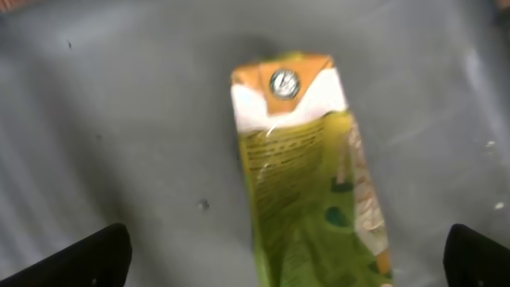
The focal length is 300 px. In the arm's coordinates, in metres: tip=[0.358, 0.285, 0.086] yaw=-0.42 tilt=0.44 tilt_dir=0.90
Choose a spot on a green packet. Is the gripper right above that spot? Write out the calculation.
Green packet: pixel (321, 240)
Spot straight below the gripper: (276, 228)
Error right in the picture ~ 0.016 m
Error up in the picture ~ -0.005 m
Picture right, in the arm's axes = (cos(yaw), sin(yaw)) = (cos(-0.42), sin(-0.42)) = (0.913, -0.408)
Picture up, in the arm's axes = (-sin(yaw), cos(yaw)) = (0.408, 0.913)
Move = error right * picture right + error up * picture up = 0.016 * (0.913, -0.408) + (-0.005) * (0.408, 0.913) = (0.013, -0.011) m
Goal = tip + move = (0.358, 0.285) + (0.013, -0.011) = (0.371, 0.274) m
Length of the move = sqrt(0.013**2 + (-0.011)**2) = 0.017 m
Lined up (within 0.02 m)? 0.017 < 0.02, so yes
